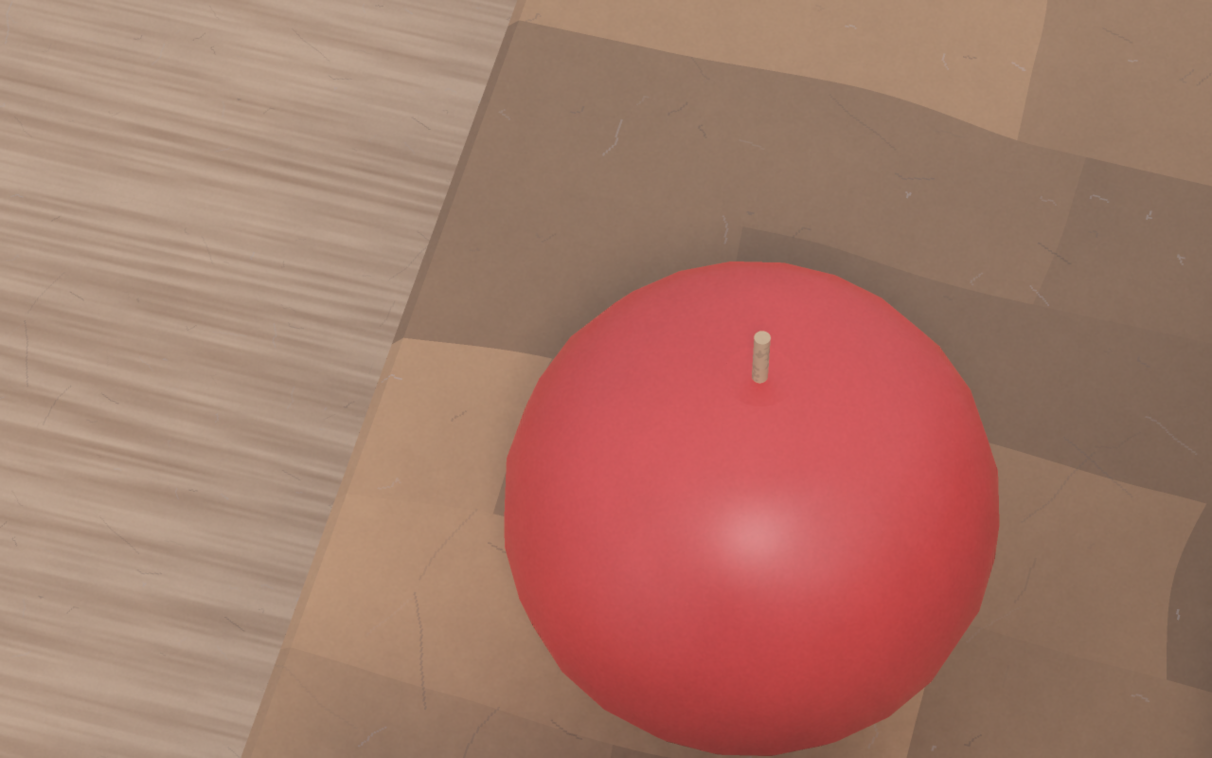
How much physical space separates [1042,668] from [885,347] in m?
0.07

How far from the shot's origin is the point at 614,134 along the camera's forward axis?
0.96 meters

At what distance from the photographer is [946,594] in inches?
33.24

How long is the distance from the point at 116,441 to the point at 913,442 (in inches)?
37.43

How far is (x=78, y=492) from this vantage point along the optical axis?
1.75m

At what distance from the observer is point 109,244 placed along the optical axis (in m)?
1.81

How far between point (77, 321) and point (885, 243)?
88.0cm

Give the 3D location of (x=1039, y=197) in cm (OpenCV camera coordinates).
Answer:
(7.5, -3.2, 94.9)

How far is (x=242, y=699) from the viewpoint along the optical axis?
1.71m

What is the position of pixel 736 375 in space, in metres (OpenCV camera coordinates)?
(0.020, -0.001, 0.837)

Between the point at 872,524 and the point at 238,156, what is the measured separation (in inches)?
40.17

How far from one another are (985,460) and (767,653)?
5.0 cm

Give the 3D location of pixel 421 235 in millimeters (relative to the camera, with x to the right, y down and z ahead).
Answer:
(-61, -48, 1817)

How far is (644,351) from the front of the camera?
0.84 meters

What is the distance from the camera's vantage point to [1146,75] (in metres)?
0.96

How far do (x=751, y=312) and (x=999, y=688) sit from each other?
3.40 inches

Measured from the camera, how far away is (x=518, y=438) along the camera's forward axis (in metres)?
0.86

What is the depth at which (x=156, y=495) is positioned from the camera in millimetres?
1755
